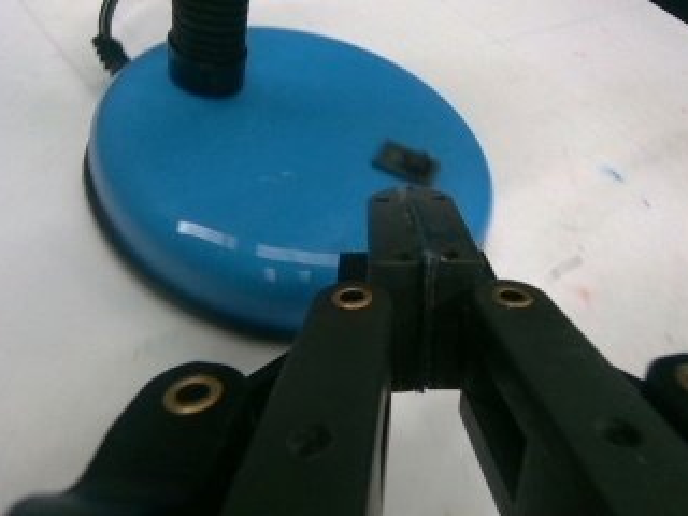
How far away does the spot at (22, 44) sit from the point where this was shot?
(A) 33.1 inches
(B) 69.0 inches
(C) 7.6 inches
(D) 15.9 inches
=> C
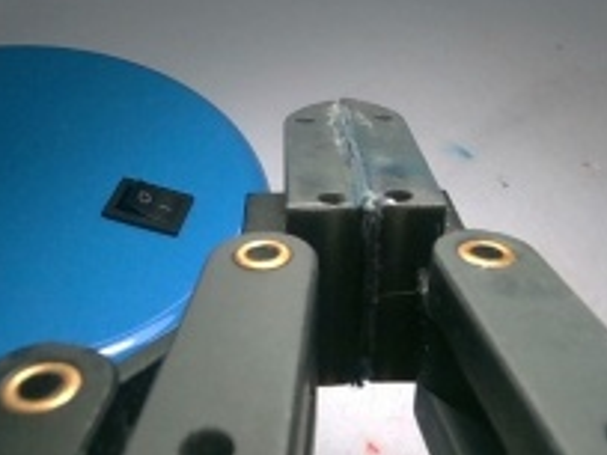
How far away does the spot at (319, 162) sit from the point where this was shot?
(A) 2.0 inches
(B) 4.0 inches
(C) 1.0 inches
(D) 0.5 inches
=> B
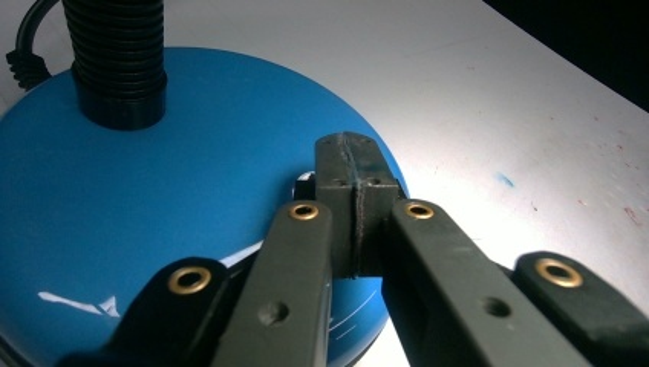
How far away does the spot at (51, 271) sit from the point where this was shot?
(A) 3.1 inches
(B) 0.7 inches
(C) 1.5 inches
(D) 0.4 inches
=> A
